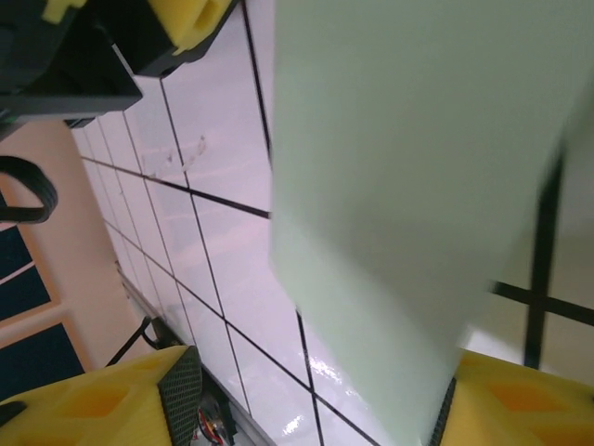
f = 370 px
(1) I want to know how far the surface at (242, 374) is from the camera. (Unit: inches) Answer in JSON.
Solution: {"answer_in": 11.3}
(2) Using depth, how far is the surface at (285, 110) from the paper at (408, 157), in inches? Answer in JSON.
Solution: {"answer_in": 2.1}
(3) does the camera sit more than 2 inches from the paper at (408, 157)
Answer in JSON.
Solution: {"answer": true}
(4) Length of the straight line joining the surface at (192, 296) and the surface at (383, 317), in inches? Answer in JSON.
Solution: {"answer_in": 9.1}
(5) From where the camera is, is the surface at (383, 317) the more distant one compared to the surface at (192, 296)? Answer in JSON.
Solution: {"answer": false}
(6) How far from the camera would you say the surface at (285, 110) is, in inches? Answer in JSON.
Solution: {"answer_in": 5.2}
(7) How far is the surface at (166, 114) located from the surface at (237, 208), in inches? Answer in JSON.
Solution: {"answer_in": 3.2}
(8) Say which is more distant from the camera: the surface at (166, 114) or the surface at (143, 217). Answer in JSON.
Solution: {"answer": "surface at (143, 217)"}
